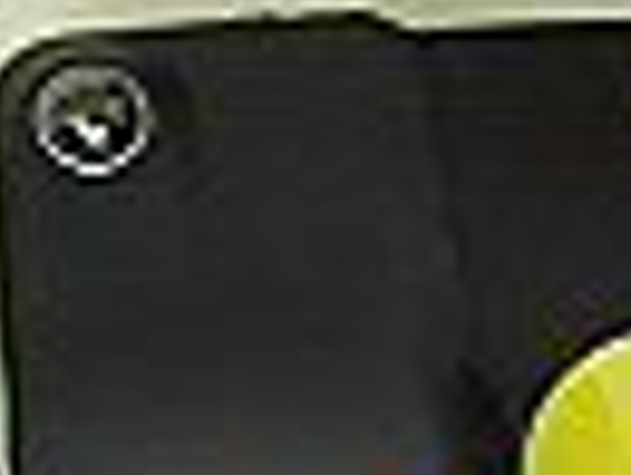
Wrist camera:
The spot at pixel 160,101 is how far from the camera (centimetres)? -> 45.6cm.
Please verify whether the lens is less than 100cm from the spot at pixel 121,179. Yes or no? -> Yes.
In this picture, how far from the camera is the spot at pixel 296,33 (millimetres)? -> 476mm.
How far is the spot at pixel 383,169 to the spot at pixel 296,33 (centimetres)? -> 8.8cm.
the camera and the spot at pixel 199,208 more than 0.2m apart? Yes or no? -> Yes.
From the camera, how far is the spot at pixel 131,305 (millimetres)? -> 428mm.
